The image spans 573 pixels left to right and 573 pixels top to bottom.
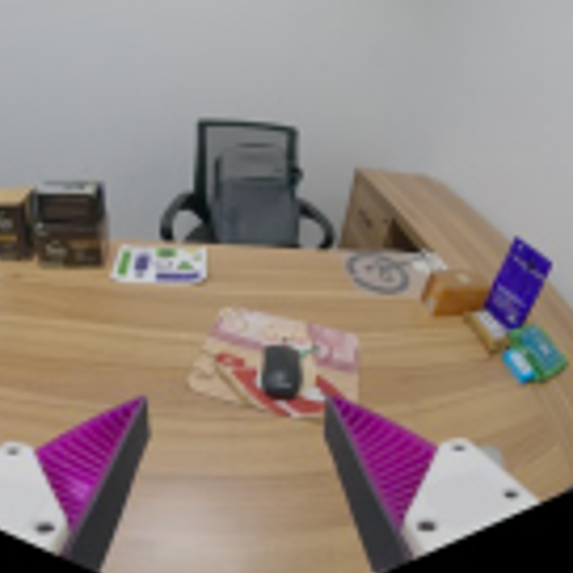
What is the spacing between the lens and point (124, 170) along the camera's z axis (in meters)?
1.74

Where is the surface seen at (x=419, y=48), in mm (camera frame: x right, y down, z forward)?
(770, -1260, 1599)

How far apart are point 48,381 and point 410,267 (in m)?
0.84

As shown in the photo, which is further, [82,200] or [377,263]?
[377,263]

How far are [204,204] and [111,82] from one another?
82.8cm

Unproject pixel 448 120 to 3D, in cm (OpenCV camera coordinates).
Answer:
(84.1, -80.8, 158.6)

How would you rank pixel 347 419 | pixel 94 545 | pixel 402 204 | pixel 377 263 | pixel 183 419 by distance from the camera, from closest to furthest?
1. pixel 94 545
2. pixel 347 419
3. pixel 183 419
4. pixel 377 263
5. pixel 402 204

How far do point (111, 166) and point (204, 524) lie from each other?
1.82 m

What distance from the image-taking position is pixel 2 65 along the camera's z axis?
119.8 centimetres

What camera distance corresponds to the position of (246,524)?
0.37m

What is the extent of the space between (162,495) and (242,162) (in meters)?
1.22

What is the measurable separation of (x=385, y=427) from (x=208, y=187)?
1.42 metres

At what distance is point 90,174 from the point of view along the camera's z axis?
5.581 feet

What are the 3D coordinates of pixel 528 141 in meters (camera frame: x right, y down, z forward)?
(0.934, -0.514, 1.074)

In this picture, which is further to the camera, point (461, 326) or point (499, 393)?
point (461, 326)

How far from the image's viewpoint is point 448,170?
164.1cm

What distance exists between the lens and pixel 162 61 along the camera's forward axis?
1.45m

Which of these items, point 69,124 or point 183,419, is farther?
point 69,124

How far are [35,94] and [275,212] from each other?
1.41 m

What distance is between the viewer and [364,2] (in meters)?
1.42

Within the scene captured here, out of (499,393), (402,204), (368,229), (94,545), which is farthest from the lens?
(368,229)

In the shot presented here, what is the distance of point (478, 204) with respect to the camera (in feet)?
4.72

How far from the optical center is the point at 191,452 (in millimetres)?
433
